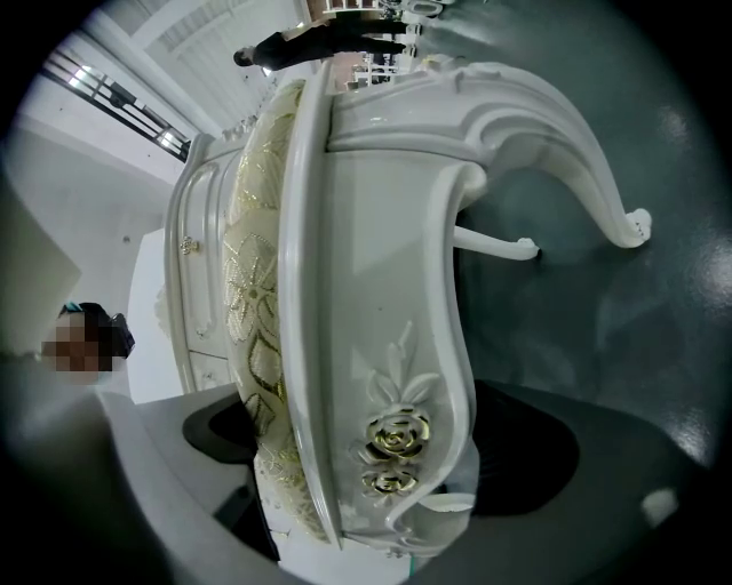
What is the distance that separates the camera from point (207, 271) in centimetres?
24.5

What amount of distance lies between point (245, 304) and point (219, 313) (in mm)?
287

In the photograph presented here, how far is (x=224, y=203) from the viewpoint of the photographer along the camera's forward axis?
22.4 cm

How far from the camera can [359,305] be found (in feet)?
0.254

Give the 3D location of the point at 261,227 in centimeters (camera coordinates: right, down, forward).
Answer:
(-4.7, -3.1, 6.7)

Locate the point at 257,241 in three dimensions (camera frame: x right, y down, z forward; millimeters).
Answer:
(-48, -24, 67)

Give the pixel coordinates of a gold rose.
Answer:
(395, 447)

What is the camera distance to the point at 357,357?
0.250ft

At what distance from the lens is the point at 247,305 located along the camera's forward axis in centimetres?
6.7

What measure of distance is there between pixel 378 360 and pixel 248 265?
2.83 inches

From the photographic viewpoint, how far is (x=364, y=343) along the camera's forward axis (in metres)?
0.077

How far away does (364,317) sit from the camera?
7.7 cm

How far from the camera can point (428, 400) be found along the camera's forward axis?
0.246 ft

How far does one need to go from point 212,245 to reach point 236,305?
0.944 ft
